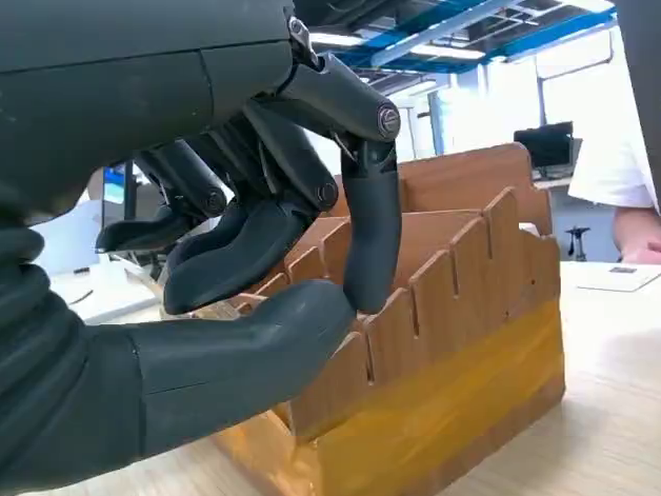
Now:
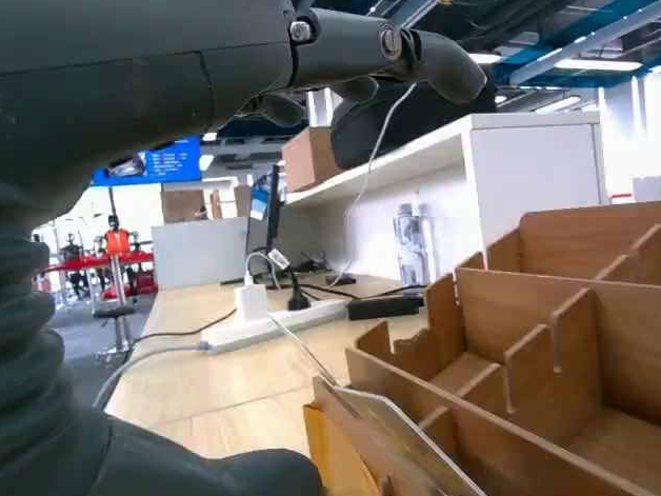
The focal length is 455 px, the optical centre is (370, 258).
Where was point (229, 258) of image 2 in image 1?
[84, 244]
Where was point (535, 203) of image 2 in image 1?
hidden
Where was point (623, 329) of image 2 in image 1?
hidden
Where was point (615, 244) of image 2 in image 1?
hidden
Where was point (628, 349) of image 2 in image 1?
hidden
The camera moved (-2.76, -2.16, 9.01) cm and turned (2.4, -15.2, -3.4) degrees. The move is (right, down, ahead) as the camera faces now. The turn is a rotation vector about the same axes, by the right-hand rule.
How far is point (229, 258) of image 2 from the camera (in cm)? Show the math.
Same point in image 1: (84, 244)
Lens distortion: small
Without the rotation = (84, 244) rotated by (-2.4, 15.2, 3.4) degrees = (232, 252)
Shift in y = 252 - 258 = -6 px, too small to triangulate
Depth by eye ≈ 159.5 cm
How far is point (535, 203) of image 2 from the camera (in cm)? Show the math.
Same point in image 1: hidden, so can't triangulate
Depth by eye ≈ 51.6 cm
